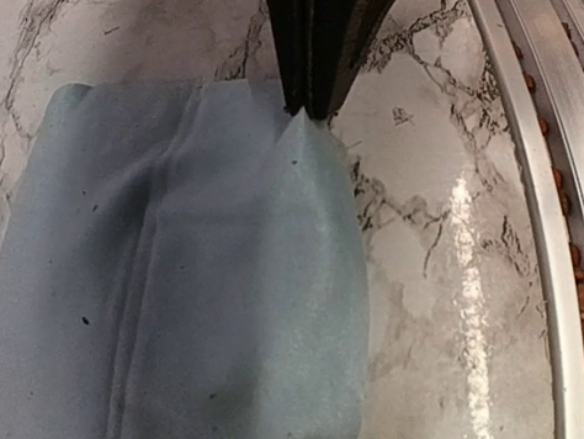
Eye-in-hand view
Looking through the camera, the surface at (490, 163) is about 11.6 cm away.
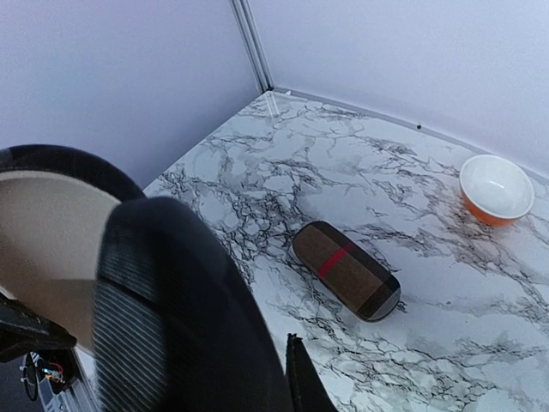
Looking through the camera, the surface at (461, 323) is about 27.8 cm away.
